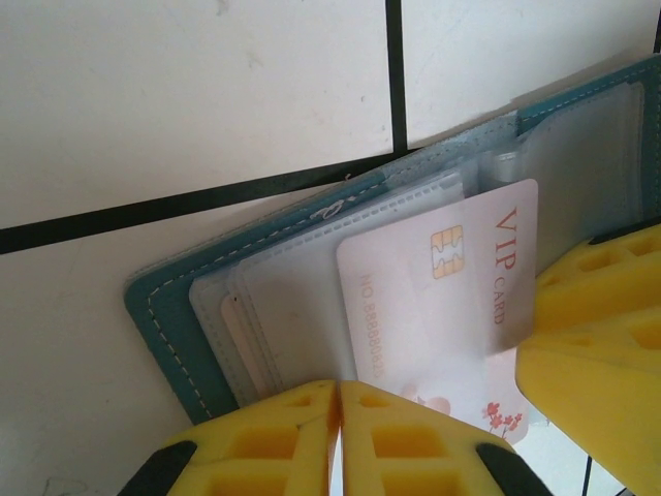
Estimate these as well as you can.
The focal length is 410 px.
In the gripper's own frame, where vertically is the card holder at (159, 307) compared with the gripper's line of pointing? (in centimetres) 3 up
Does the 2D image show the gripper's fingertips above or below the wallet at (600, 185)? below
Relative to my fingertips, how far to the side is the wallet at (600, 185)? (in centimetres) 8 right
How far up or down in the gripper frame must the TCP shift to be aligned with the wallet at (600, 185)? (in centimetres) 3 up
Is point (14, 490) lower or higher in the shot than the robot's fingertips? lower
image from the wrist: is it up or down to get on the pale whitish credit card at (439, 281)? up
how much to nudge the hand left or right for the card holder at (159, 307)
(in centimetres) 3 left
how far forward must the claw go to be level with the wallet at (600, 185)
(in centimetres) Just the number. 6
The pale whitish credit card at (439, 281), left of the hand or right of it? right
